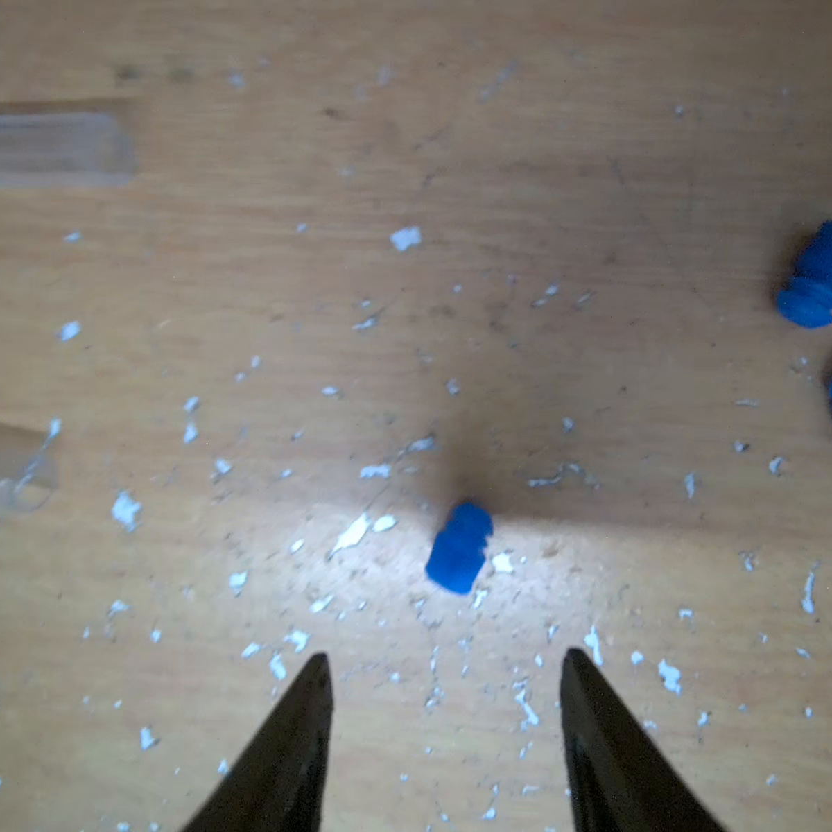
Question: What does the blue stopper at (458,548) measure across? Give it in cm. Format: JSON
Answer: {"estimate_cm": 1.5}

Question: camera to the blue stopper at (458,548) distance pls
Give it in cm. Format: JSON
Answer: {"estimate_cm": 12.8}

